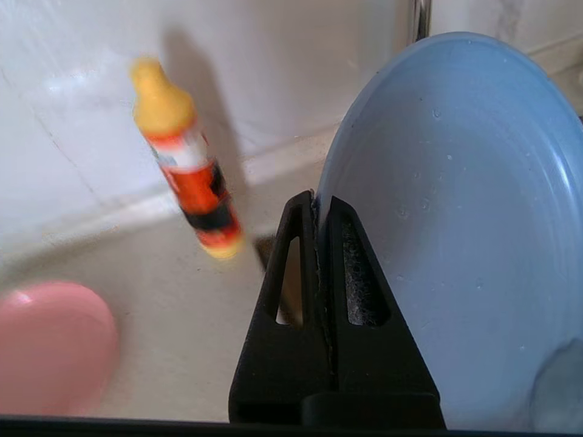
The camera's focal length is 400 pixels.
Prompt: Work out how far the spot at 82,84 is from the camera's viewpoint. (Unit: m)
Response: 0.440

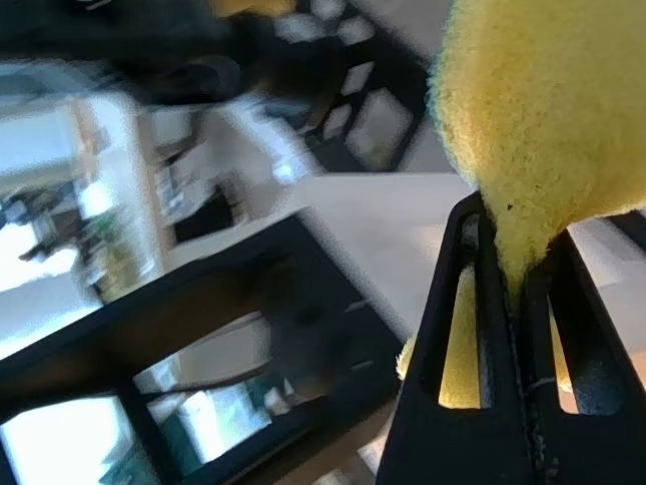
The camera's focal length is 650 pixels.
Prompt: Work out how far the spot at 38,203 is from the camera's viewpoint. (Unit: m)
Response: 4.270

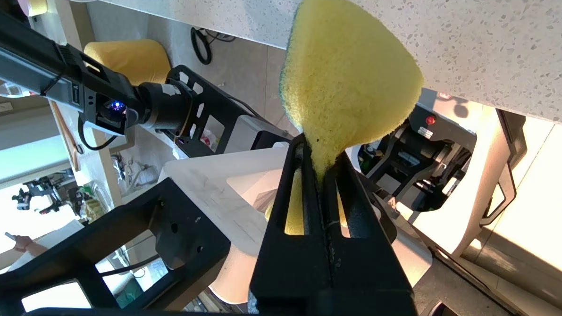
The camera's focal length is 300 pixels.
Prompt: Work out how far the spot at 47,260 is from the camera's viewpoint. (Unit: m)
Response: 0.228

